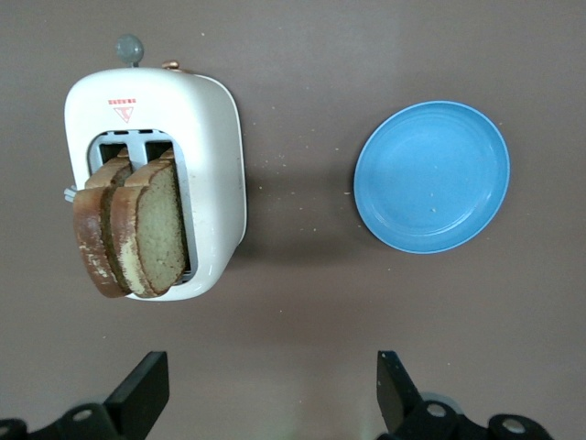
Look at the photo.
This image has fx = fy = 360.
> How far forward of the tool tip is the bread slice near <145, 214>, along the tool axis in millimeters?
About 113 mm.
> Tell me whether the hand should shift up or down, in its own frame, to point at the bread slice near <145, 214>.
Move up.
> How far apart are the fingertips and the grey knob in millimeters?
Around 284 mm to the grey knob.
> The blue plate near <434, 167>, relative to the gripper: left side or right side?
I'm going with right.
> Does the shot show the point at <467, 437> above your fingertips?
No.
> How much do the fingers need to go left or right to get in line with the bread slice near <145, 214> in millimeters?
It comes to 106 mm to the left.
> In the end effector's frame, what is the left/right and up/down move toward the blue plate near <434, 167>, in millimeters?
You'd move 192 mm to the right and 110 mm up.
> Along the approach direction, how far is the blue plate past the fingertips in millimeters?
Looks like 313 mm.
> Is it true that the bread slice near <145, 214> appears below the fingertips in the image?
No.
